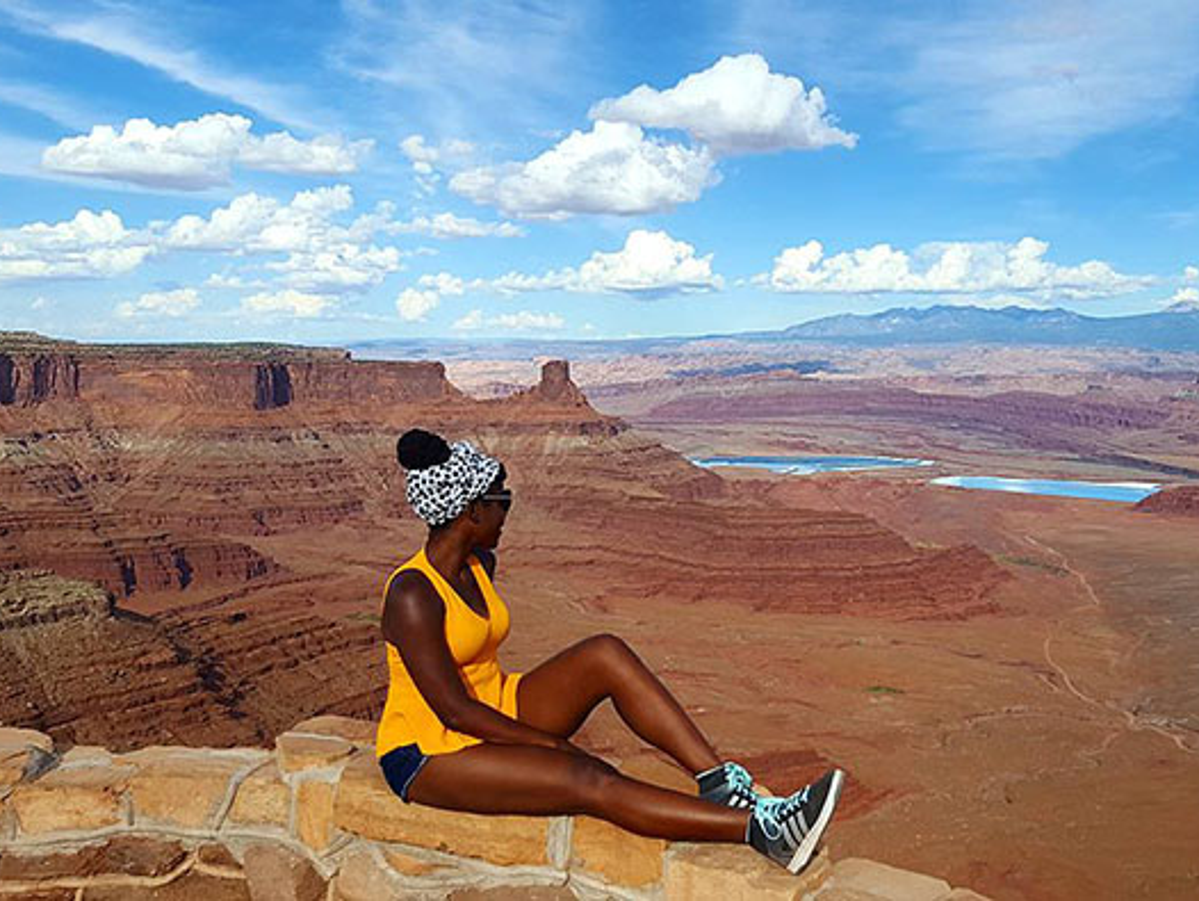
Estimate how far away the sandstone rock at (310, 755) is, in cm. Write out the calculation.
Endpoints: (276, 759), (357, 747)
Real size ≈ 38.9 cm
Size in pixels = √((357 - 276)² + (759 - 747)²) = 82 px
Focal length ≈ 1050 px
Distance = focal length × real size / size in pixels = 1050 × 38.9 / 82 = 498.1 cm
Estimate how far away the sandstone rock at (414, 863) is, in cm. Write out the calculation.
Endpoints: (382, 853), (439, 866)
Real size ≈ 25.5 cm
Size in pixels = √((439 - 382)² + (866 - 853)²) = 58 px
Distance = focal length × real size / size in pixels = 1050 × 25.5 / 58 = 461.6 cm
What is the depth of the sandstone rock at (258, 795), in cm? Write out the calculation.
Endpoints: (269, 763), (269, 827)
Real size ≈ 30.2 cm
Size in pixels = 827 - 763 = 64 px
Distance = focal length × real size / size in pixels = 1050 × 30.2 / 64 = 495.5 cm
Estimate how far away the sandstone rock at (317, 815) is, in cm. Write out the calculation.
Endpoints: (316, 780), (317, 851)
Real size ≈ 32.7 cm
Size in pixels = √((317 - 316)² + (851 - 780)²) = 71 px
Distance = focal length × real size / size in pixels = 1050 × 32.7 / 71 = 483.6 cm
